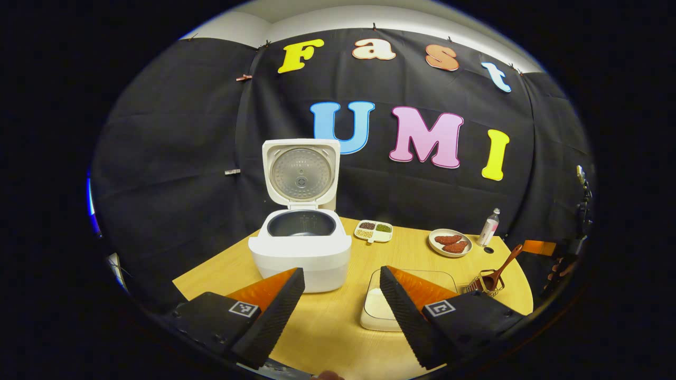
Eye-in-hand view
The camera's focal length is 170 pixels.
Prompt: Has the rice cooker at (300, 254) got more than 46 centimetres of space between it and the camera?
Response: No

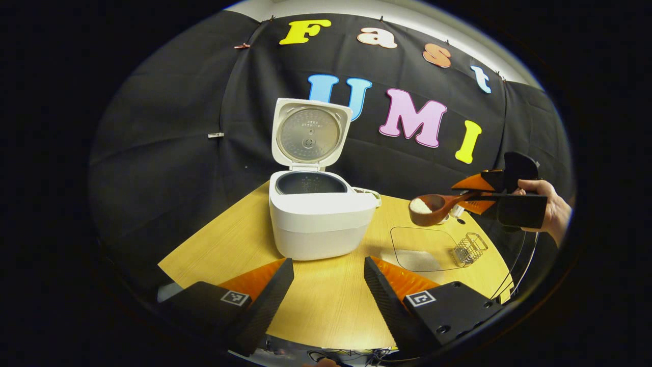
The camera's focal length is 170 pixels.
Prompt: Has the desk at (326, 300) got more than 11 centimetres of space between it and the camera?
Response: Yes

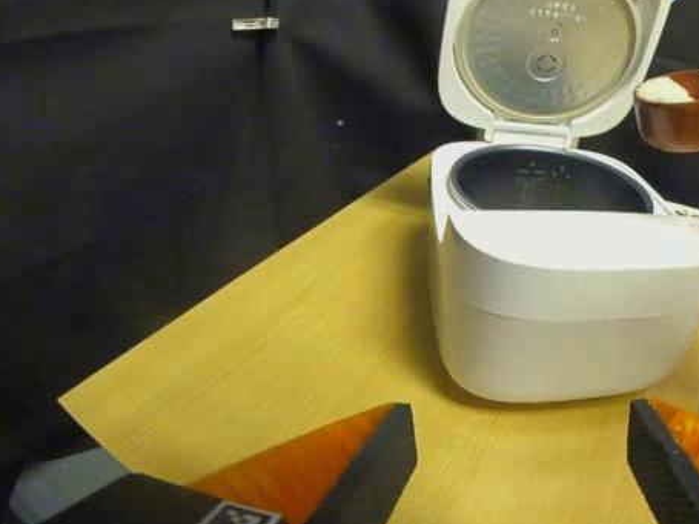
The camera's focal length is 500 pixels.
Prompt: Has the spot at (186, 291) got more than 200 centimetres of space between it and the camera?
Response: No

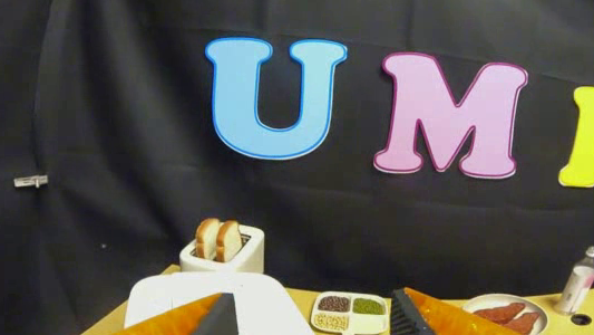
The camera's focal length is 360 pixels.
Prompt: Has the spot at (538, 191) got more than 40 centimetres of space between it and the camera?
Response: Yes

